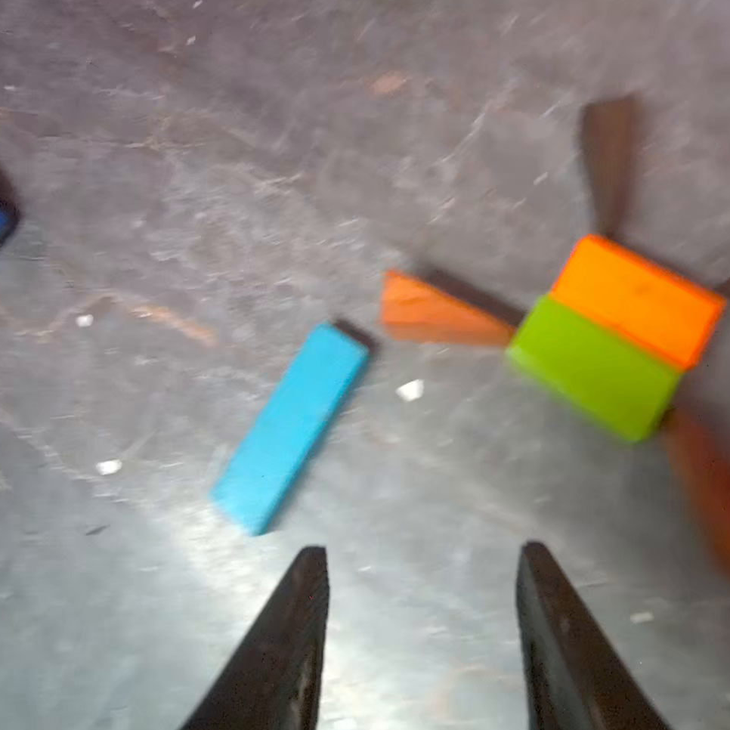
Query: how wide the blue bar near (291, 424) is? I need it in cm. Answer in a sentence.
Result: In reality, the blue bar near (291, 424) is 2.9 centimetres wide.
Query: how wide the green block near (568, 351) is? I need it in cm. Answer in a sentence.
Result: In reality, the green block near (568, 351) is 3.2 centimetres wide.
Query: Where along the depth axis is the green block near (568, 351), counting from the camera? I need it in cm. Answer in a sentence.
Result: From where the picture was taken, the green block near (568, 351) is about 20.8 centimetres away.
